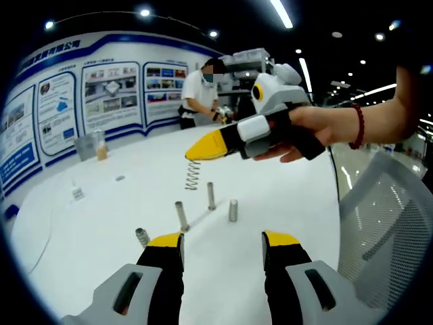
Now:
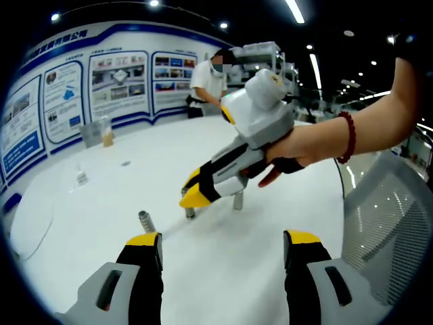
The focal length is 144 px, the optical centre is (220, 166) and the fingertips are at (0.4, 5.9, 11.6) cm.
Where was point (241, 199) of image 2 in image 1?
[236, 211]
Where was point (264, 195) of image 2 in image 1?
[259, 203]
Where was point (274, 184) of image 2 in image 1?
[269, 189]
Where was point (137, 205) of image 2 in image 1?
[133, 221]
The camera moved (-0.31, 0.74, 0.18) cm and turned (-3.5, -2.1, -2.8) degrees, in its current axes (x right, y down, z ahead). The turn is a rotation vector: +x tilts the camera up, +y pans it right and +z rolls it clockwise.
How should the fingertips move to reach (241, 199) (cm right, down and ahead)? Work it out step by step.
Same point in image 1: (236, 211)
Lens distortion: small
Corrected for the turn = (236, 211) rotated by (3.5, 2.1, 2.8) degrees = (239, 203)
Disparity in y = 203 - 199 = 4 px, too small to triangulate
Depth ≈ 25.6 cm
Right of the camera ≈ 3.9 cm
Down from the camera ≈ 6.1 cm
From the fingertips = (right, down, depth) - fingertips = (3.9, 6.1, 25.6) - (0.4, 5.9, 11.6) = (3.5, 0.2, 14.0) cm
Is that point where the fingertips would close? no
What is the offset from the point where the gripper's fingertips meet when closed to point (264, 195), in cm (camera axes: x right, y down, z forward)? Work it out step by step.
Same point in image 1: (259, 203)
Lens distortion: small
Corrected for the turn = (259, 203) rotated by (3.5, 2.1, 2.8) degrees = (262, 196)
Disparity in x = 262 - 264 = -2 px, too small to triangulate
Depth ≈ 27.9 cm
Right of the camera ≈ 8.9 cm
Down from the camera ≈ 5.9 cm
From the fingertips = (right, down, depth) - fingertips = (8.9, 5.9, 27.9) - (0.4, 5.9, 11.6) = (8.5, 0.0, 16.3) cm
Is that point where the fingertips would close? no
